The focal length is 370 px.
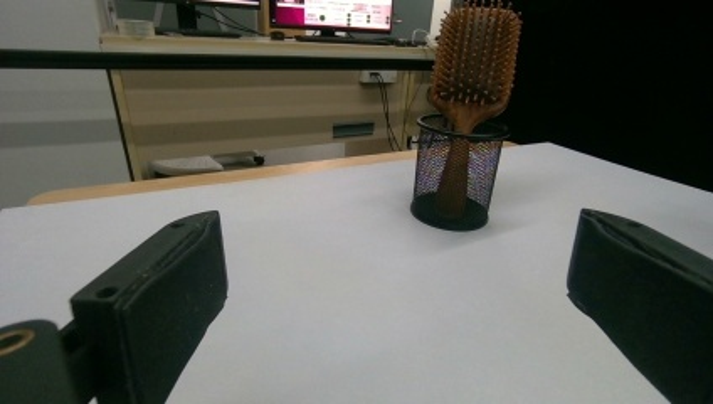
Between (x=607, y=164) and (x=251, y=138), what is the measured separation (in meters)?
1.244

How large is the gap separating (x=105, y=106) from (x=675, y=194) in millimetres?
1466

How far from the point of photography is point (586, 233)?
8.5cm

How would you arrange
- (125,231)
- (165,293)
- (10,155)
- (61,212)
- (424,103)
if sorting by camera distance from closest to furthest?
(165,293)
(125,231)
(61,212)
(10,155)
(424,103)

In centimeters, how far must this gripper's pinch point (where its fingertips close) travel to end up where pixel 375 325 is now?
14.7

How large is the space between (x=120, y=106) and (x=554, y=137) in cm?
144.5

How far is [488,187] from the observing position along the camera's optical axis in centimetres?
35.8

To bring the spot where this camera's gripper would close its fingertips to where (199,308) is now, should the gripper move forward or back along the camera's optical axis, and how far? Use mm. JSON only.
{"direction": "back", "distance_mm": 37}

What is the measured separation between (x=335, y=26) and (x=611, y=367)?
181.9cm

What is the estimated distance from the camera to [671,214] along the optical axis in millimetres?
425

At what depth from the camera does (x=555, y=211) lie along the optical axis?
41.7 centimetres

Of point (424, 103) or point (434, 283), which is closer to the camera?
point (434, 283)

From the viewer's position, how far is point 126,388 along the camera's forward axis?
5.6cm

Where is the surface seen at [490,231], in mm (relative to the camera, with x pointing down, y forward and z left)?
(29, 368, -134)

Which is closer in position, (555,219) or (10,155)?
(555,219)

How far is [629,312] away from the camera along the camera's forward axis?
0.074 m

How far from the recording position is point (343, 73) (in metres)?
1.541

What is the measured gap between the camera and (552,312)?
0.853ft

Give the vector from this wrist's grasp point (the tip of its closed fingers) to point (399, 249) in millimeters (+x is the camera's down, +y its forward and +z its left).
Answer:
(35, 213, -28)

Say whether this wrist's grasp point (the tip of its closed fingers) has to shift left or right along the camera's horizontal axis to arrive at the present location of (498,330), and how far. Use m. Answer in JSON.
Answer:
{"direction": "right", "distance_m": 0.084}

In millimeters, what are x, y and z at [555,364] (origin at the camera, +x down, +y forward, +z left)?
(97, 218, -119)

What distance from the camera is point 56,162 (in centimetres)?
117.0

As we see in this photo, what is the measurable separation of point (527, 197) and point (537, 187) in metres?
0.046

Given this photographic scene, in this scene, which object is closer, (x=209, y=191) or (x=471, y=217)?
(x=471, y=217)

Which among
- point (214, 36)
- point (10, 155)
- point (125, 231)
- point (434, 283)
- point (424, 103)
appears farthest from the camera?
point (424, 103)

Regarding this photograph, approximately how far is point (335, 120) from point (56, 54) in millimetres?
981

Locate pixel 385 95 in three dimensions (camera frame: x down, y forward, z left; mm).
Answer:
(-488, 1665, -131)
